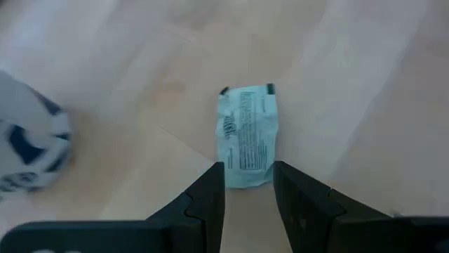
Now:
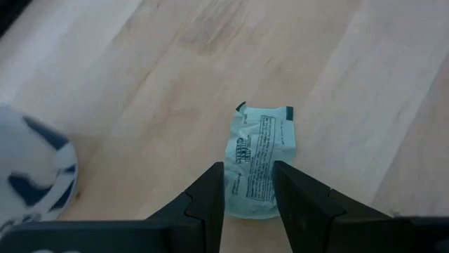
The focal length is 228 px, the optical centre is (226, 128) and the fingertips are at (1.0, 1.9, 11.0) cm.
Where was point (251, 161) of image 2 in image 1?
[238, 134]
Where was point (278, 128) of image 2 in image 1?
[257, 100]
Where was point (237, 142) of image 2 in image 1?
[224, 120]
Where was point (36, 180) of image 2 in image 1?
[34, 140]
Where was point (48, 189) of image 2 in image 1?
[44, 150]
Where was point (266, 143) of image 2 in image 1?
[248, 114]
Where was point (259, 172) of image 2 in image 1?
[248, 143]
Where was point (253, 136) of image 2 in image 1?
[236, 111]
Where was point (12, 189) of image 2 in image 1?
[11, 145]
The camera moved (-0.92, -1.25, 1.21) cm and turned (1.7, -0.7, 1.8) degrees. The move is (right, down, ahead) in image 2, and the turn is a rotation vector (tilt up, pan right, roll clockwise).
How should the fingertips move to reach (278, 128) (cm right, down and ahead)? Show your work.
In image 1: (257, 100)
Lens distortion: small
Corrected for the turn = (257, 100) rotated by (-1.7, 0.7, -1.8) degrees = (259, 106)
Disparity in y = 106 - 128 = -22 px
Pixels from centre = 106 - 128 = -22 px
Depth = (focal length · move down - pixels from centre · move ahead) / disparity = (228 · (-1.25) - (-22) · 1.21) / (-22) = (-285 - (-26.62)) / (-22) = -258.38 / (-22) = 11.7 cm
Right of the camera = (x - centre x) · depth / focal length = (278 - 226) · 11.7 / 228 = 2.7 cm
Down from the camera = (y - centre y) · depth / focal length = (128 - 128) · 11.7 / 228 = 0.0 cm
From the fingertips = (right, down, depth) - fingertips = (2.7, 0.0, 11.7) - (1.0, 1.9, 11.0) = (1.7, -1.9, 0.7) cm
Between the fingers? maybe
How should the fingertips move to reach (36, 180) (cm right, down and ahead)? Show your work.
In image 1: (34, 140)
Lens distortion: small
Corrected for the turn = (34, 140) rotated by (-1.7, 0.7, -1.8) degrees = (39, 153)
Disparity in y = 153 - 180 = -27 px
Pixels from centre = 153 - 128 = 25 px
Depth = (focal length · move down - pixels from centre · move ahead) / disparity = (228 · (-1.25) - 25 · 1.21) / (-27) = (-285 - 30.25) / (-27) = -315.25 / (-27) = 11.7 cm
Right of the camera ≈ -9.9 cm
Down from the camera ≈ 2.7 cm
From the fingertips = (right, down, depth) - fingertips = (-9.9, 2.7, 11.7) - (1.0, 1.9, 11.0) = (-10.9, 0.8, 0.7) cm
Between the fingers? no
